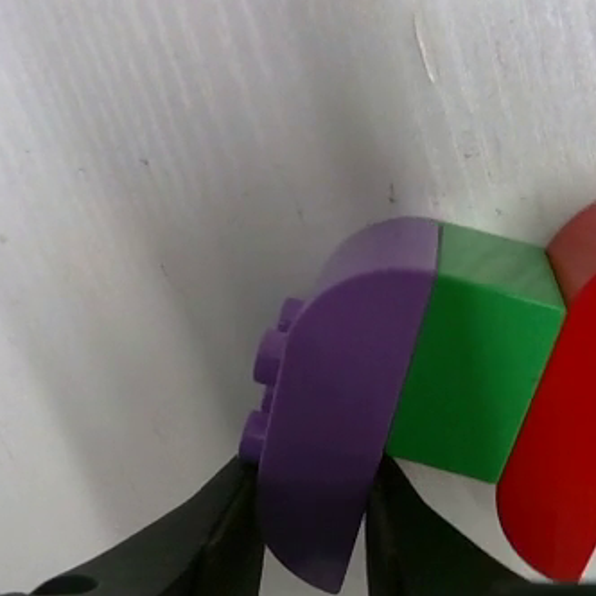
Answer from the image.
Were the rounded purple lego at (341, 390) swapped with the green lego at (480, 361), would the rounded purple lego at (341, 390) move toward the left side of the frame? no
Suppose a caption reads 'the rounded purple lego at (341, 390) appears on the right side of the green lego at (480, 361)'. Is the caption in error? yes
